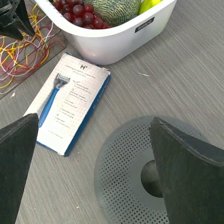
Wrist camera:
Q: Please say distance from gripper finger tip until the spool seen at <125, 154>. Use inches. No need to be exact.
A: 8 inches.
